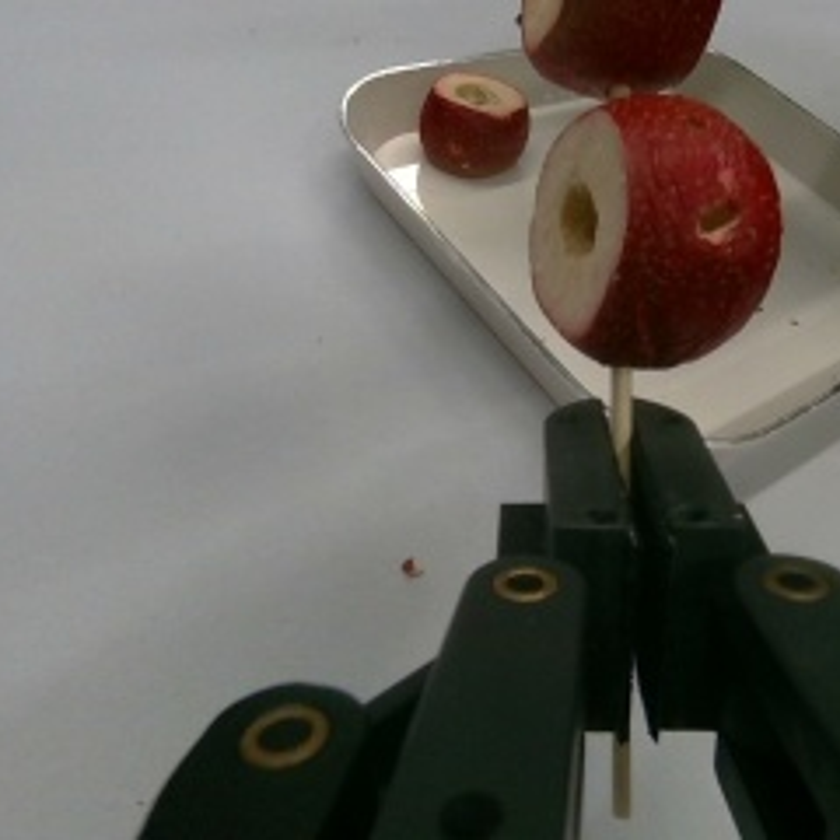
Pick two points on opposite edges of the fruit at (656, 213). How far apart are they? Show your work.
True size ≈ 2.7 cm
Endpoints: (656, 96), (656, 365)
Size in pixels = 365 - 96 = 269 px
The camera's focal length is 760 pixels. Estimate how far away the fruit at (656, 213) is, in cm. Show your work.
Depth = focal length · true size / size in pixels = 760 · 2.7 / 269 = 7.6 cm
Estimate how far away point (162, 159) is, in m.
0.201
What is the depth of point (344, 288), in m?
0.183
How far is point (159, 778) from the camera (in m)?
0.110
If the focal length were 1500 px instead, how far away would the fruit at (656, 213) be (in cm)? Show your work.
Depth = focal length · true size / size in pixels = 1500 · 2.7 / 269 = 15.1 cm
